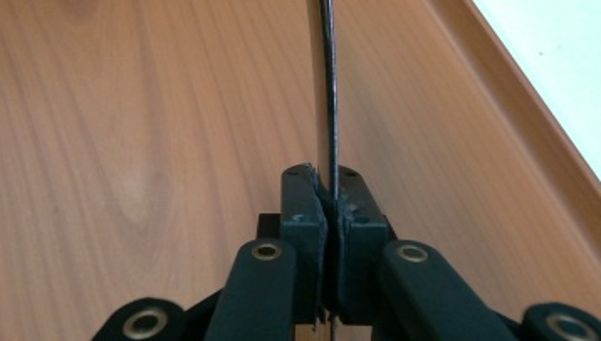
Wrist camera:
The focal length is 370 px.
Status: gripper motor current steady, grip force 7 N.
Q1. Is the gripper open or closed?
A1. Nearly closed, on a thin object.

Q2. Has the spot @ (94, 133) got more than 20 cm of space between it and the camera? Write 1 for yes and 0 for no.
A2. 0

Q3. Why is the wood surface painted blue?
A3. The wood surface isn't blue; it's brown.

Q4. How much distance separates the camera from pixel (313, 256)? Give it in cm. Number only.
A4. 7.4

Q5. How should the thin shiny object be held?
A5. Firmly, without bending or twisting it.

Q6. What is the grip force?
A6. 7 N

